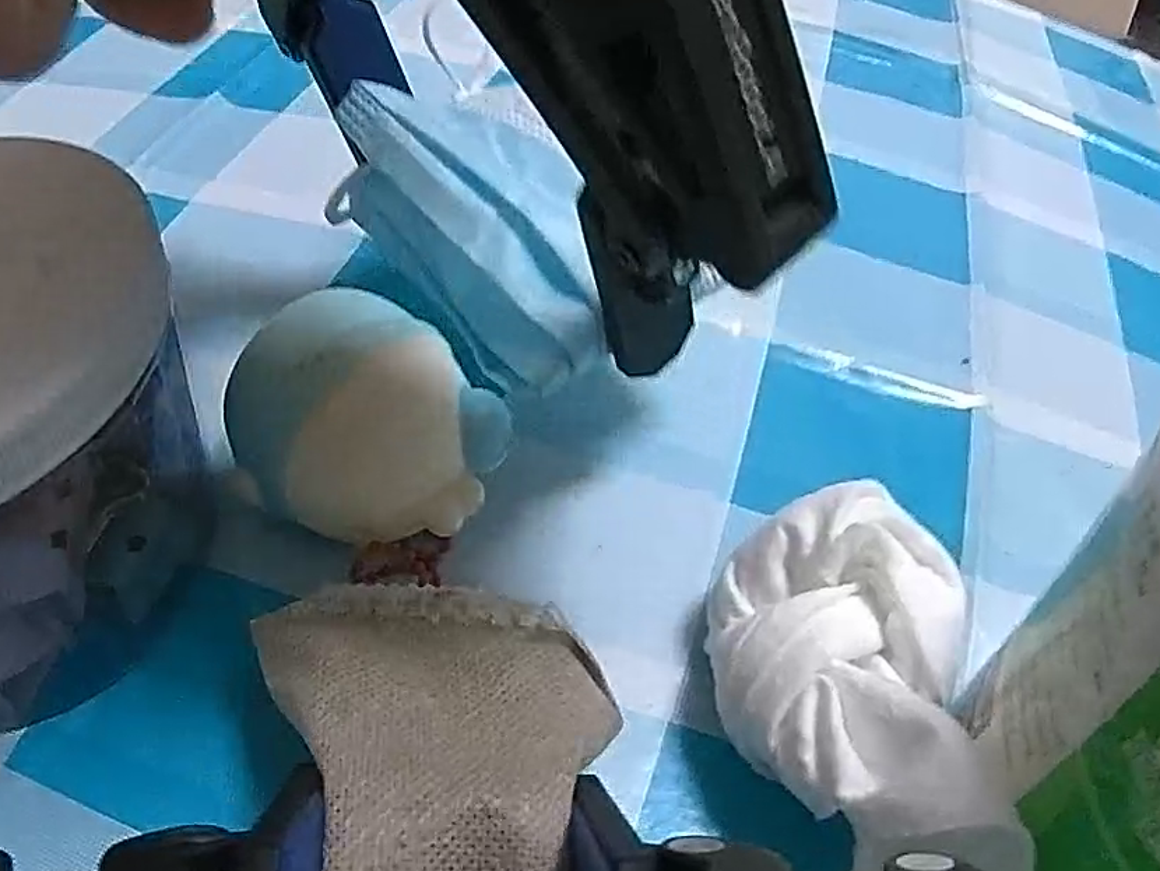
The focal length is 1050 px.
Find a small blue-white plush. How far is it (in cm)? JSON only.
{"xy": [357, 424], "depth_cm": 18.2}
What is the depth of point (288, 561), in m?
0.21
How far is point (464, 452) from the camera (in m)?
0.19
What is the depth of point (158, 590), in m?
0.19
